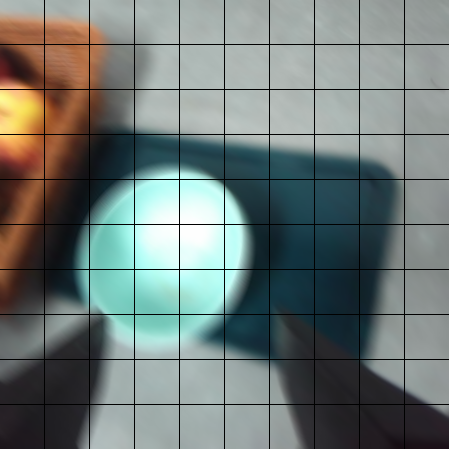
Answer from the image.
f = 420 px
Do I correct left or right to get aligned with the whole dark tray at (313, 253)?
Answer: right
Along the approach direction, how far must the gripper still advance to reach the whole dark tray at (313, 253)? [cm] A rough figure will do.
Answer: 18 cm
